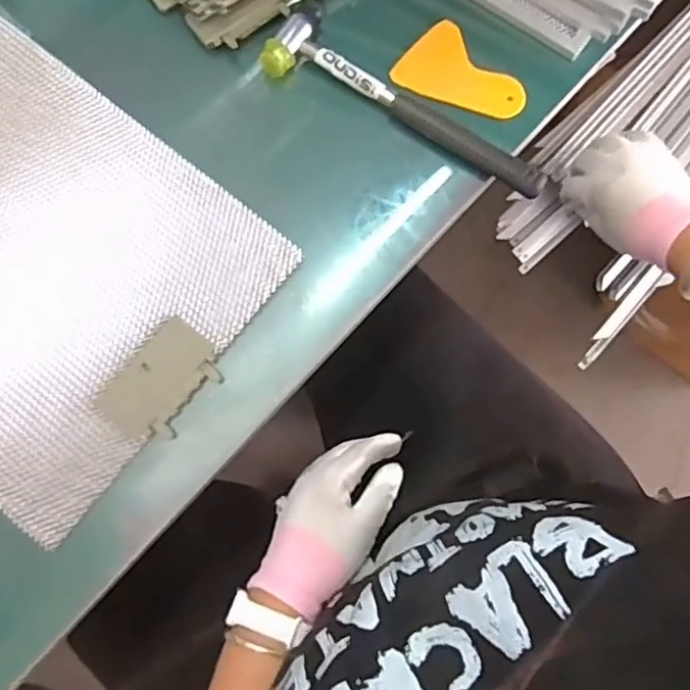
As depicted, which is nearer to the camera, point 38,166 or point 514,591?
point 514,591

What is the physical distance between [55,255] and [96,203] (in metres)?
0.049

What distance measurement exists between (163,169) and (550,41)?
33.4 cm

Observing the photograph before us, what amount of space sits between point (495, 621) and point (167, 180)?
376 millimetres

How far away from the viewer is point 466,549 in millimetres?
317

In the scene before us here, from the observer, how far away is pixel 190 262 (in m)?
0.474

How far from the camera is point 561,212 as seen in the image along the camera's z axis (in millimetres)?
673

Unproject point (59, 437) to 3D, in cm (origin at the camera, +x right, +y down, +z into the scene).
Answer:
(-20.5, 6.6, 46.0)

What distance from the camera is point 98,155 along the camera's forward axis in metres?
0.486

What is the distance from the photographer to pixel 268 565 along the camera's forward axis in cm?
47.2

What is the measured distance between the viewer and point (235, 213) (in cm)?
47.6

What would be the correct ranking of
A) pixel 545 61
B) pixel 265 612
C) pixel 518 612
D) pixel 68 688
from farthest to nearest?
pixel 68 688, pixel 545 61, pixel 265 612, pixel 518 612

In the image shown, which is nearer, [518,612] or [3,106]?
[518,612]

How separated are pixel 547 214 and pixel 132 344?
449 mm

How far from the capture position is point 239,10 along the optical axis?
19.58 inches

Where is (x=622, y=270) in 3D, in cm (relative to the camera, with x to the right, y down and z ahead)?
(29.5, -7.9, 67.0)

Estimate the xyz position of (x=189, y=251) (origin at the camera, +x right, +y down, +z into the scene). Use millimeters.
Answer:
(-117, -70, 474)

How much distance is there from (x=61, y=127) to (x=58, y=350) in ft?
0.581

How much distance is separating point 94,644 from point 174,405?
30.3 centimetres

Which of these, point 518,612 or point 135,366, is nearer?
point 518,612

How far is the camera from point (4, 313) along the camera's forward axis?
0.468m

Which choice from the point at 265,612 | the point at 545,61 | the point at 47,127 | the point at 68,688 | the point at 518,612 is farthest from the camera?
the point at 68,688

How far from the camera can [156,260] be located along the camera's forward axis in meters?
0.473
